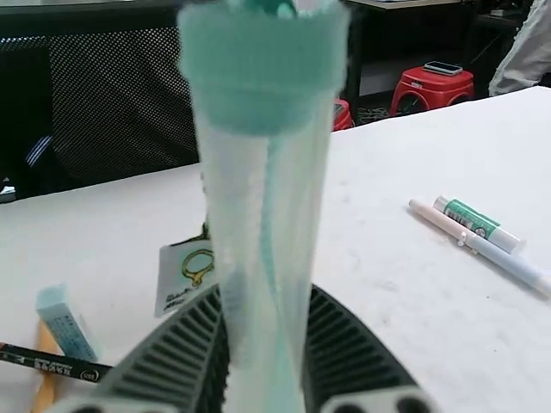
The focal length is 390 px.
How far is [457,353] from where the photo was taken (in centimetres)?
23.3

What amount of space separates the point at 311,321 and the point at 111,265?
25.0 cm

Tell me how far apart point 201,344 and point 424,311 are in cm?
18.2

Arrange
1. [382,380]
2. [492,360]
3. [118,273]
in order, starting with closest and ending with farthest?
[382,380] < [492,360] < [118,273]

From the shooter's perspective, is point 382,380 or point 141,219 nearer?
point 382,380

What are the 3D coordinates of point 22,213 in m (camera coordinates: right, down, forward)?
(-0.273, 0.006, 0.419)

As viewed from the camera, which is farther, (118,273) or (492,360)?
(118,273)

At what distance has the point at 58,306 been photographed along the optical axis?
0.750 feet

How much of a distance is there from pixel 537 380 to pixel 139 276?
28.2 cm

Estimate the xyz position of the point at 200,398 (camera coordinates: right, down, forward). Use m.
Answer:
(-0.021, 0.052, 0.107)

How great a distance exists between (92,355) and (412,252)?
0.783 ft

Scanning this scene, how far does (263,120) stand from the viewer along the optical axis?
4.77 inches

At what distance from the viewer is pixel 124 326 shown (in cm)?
28.2

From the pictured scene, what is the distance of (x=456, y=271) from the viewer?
11.10 inches

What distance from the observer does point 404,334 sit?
247 millimetres

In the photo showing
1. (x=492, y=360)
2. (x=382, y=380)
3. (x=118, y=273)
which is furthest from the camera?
(x=118, y=273)

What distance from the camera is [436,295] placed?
0.267 m

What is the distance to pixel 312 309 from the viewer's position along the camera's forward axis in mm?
146

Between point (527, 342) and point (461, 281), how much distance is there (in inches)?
2.12

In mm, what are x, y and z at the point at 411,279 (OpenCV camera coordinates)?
(97, 51, 281)

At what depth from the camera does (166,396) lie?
0.347ft

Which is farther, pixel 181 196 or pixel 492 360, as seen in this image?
pixel 181 196

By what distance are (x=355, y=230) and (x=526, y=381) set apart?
156 millimetres
